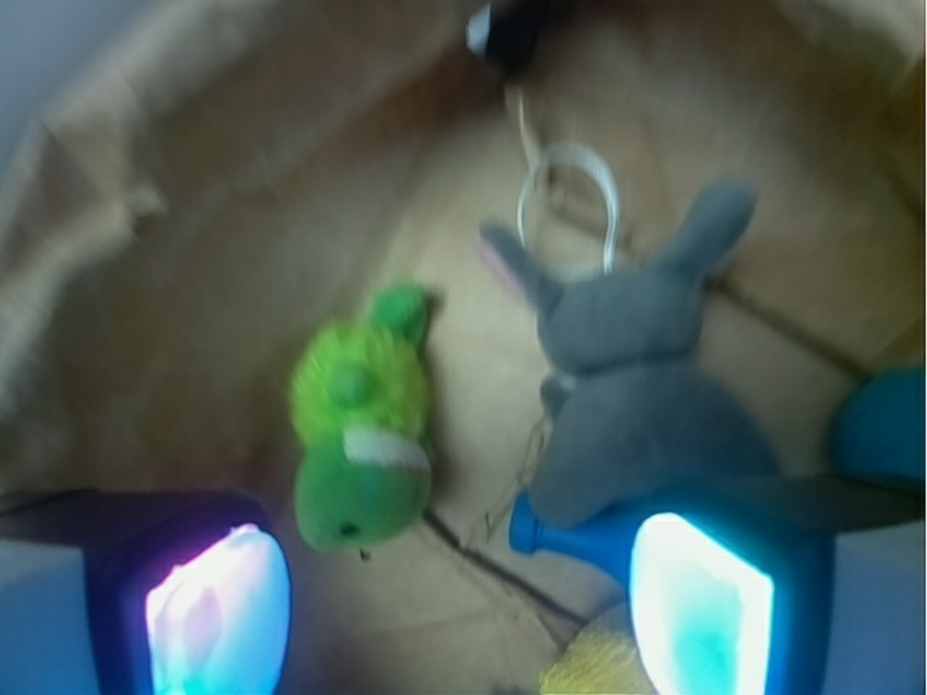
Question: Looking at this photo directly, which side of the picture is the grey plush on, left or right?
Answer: right

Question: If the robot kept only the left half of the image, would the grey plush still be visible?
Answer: no

